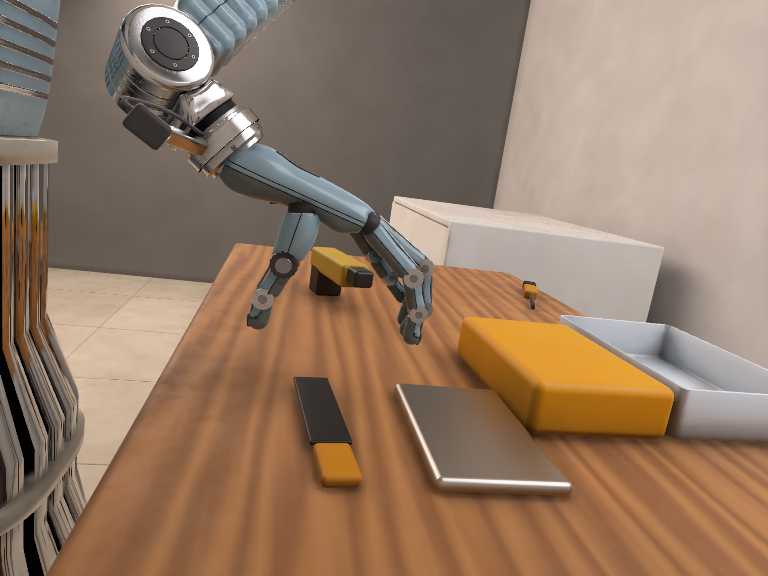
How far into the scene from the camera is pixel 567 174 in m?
3.002

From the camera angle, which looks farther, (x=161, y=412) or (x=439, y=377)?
(x=439, y=377)

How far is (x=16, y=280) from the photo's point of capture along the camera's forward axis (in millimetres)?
552

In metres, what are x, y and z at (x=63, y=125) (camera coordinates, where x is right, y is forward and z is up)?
(-1.972, 3.437, 1.000)

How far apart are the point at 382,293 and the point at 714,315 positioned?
144.7 cm

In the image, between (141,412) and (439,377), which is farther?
(439,377)

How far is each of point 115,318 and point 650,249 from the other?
8.142ft

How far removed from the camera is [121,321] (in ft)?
9.211

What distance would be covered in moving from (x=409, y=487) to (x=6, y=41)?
1.654ft

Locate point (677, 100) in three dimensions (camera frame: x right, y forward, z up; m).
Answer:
(1.156, 2.200, 0.738)

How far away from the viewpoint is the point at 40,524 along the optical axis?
581mm

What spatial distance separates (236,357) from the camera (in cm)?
60.9

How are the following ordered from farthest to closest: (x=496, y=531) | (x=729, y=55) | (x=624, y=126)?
(x=624, y=126) > (x=729, y=55) > (x=496, y=531)

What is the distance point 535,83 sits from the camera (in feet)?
11.535

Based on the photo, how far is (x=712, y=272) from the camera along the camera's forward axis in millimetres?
1936

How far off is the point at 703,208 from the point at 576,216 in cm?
87.8

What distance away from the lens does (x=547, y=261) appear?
6.324 feet

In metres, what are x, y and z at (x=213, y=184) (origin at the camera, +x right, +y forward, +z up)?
(-1.118, 3.662, 0.679)

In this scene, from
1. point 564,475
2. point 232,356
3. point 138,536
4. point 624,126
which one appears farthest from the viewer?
point 624,126

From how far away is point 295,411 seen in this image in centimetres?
50.2

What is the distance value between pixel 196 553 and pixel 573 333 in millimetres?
521

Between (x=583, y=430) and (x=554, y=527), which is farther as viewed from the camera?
(x=583, y=430)

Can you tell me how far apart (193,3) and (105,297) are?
3098 millimetres
